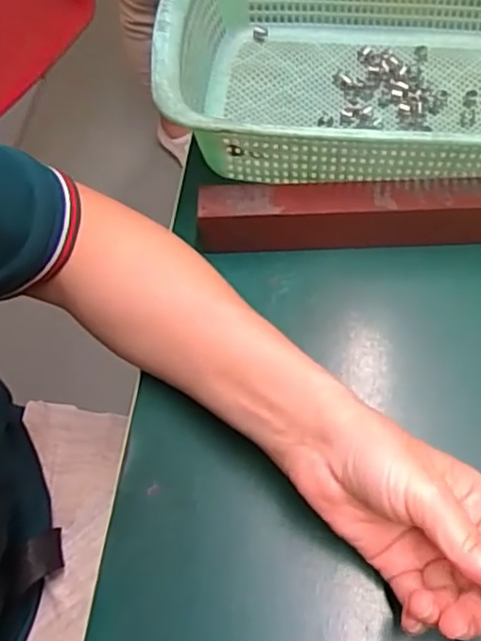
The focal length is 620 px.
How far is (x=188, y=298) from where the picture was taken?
1.110 ft

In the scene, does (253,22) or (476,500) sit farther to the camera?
(253,22)

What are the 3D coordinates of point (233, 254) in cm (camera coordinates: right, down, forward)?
(-0.3, -4.4, 41.4)

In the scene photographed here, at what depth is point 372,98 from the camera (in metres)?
0.479

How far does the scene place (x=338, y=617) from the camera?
0.983 ft

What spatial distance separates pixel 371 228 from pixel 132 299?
0.515 ft

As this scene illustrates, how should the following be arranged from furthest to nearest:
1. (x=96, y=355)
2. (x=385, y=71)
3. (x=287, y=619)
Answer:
(x=96, y=355) → (x=385, y=71) → (x=287, y=619)

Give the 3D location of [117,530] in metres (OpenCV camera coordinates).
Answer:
(-0.061, 0.107, 0.332)

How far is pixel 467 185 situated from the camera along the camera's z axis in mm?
388

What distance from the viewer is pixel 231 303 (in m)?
0.337

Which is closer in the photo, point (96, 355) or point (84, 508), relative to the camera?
point (84, 508)

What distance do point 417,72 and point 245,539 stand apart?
377 mm

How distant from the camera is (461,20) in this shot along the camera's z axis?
1.615 ft

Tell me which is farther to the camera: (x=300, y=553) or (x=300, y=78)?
(x=300, y=78)

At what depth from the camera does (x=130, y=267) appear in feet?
1.157

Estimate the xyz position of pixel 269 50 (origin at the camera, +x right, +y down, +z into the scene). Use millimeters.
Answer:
(26, -221, 506)

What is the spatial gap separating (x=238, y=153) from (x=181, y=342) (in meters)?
0.136

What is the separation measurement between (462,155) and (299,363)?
17.6cm

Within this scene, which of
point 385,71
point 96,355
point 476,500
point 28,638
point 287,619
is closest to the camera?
point 476,500

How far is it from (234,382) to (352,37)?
0.342m

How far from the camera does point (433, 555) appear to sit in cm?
27.9

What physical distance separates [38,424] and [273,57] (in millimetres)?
362

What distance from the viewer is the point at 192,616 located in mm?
308
